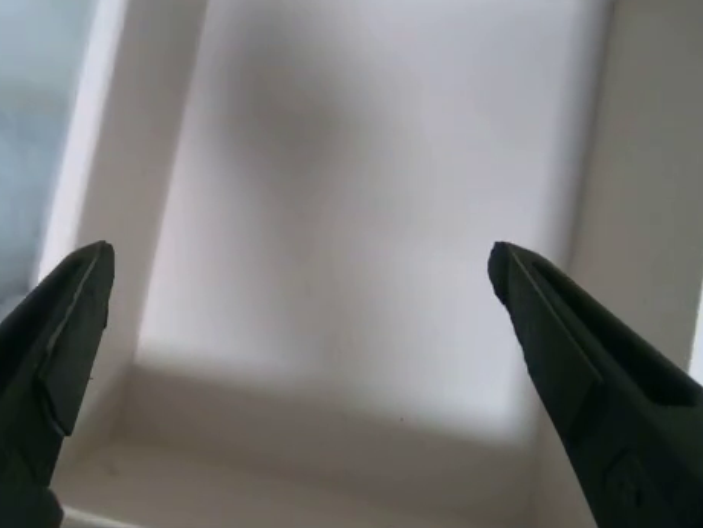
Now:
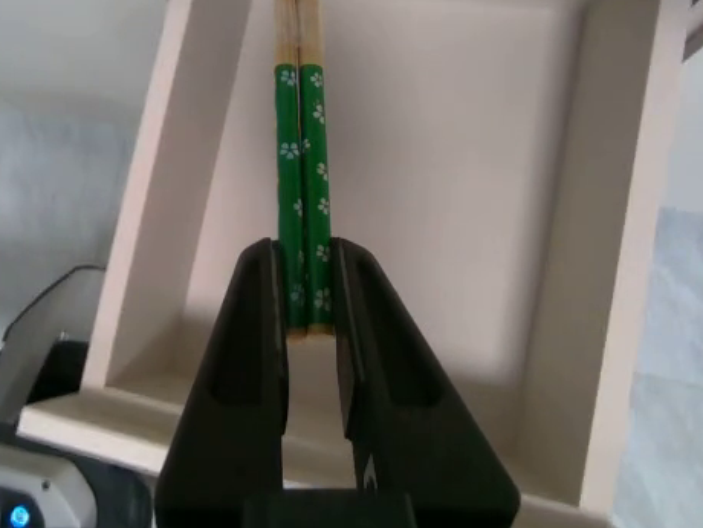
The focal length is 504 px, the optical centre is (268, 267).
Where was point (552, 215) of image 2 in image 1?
[571, 241]
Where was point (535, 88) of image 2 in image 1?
[550, 89]
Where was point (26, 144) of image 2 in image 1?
out of view
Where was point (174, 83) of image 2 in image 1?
[115, 79]
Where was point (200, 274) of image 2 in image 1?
[155, 312]
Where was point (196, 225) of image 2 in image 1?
[148, 254]
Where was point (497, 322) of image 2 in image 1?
[509, 368]
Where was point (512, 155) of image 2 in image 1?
[524, 169]
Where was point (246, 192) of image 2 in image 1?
[210, 211]
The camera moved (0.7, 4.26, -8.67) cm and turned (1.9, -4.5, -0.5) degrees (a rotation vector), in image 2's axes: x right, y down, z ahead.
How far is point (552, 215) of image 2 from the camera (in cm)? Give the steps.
Same point in image 1: (571, 241)
Lens distortion: small
Corrected for the turn = (571, 241) rotated by (-1.9, 4.5, 0.5) degrees = (627, 260)
Shift in x = 627 − 552 = 75 px
Pixels from centre = 627 − 268 = 359 px
Depth = (focal length × move right − pixels from centre × move ahead) / shift = (504 × 0.7 − 359 × (-8.67)) / 75 = (352.8 − (-3112.53)) / 75 = 3465.33 / 75 = 46.2 cm
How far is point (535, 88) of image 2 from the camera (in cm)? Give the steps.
Same point in image 1: (550, 89)
Lens distortion: small
Corrected for the turn = (550, 89) rotated by (-1.9, 4.5, 0.5) degrees = (602, 102)
Shift in x = 602 − 535 = 67 px
Pixels from centre = 602 − 268 = 334 px
Depth = (focal length × move right − pixels from centre × move ahead) / shift = (504 × 0.7 − 334 × (-8.67)) / 67 = (352.8 − (-2895.78)) / 67 = 3248.58 / 67 = 48.5 cm
